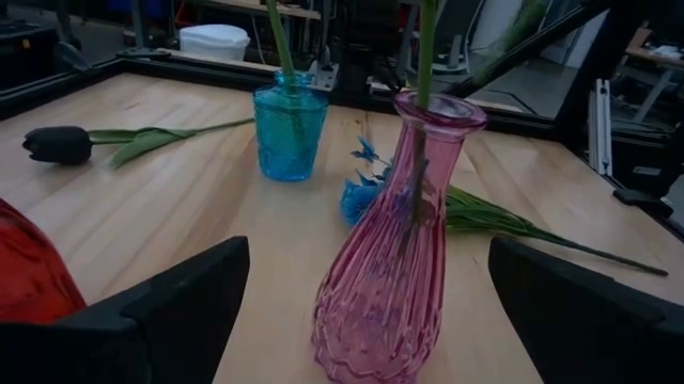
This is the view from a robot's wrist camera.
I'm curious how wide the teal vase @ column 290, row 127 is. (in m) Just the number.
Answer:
0.062
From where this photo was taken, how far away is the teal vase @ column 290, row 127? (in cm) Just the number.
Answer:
31.4
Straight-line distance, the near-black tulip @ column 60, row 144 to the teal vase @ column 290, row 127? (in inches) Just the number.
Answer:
7.7
